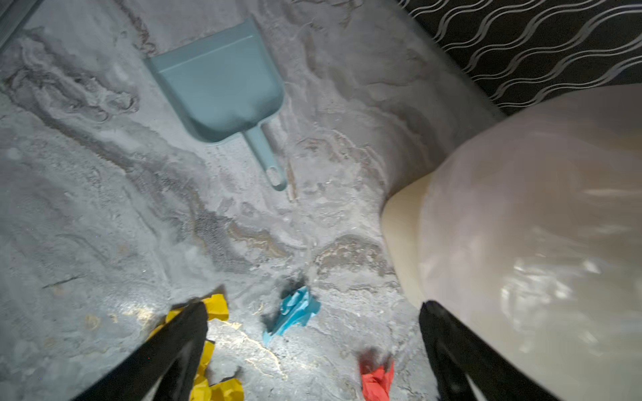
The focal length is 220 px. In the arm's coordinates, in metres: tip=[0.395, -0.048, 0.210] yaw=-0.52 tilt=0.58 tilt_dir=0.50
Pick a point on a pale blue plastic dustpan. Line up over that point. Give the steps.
Pale blue plastic dustpan: pixel (219, 80)
Going straight down, the gripper lands at: (261, 235)
Gap right in the picture ≈ -0.048 m
Gap up in the picture ≈ 0.174 m
Picture right, in the arm's axes = (cos(yaw), sin(yaw)) = (cos(-0.52), sin(-0.52)) = (0.868, -0.497)
Picture up, in the arm's axes = (-sin(yaw), cos(yaw)) = (0.497, 0.868)
Move = gap right × picture right + gap up × picture up = -0.048 × (0.868, -0.497) + 0.174 × (0.497, 0.868) = (0.045, 0.175) m
Target = tip + move = (0.395, -0.048) + (0.045, 0.175) = (0.440, 0.127) m
Length of the move = √(0.045² + 0.175²) = 0.181 m
Lined up to begin with (within 0.02 m)? 0.181 ≥ 0.02, so no
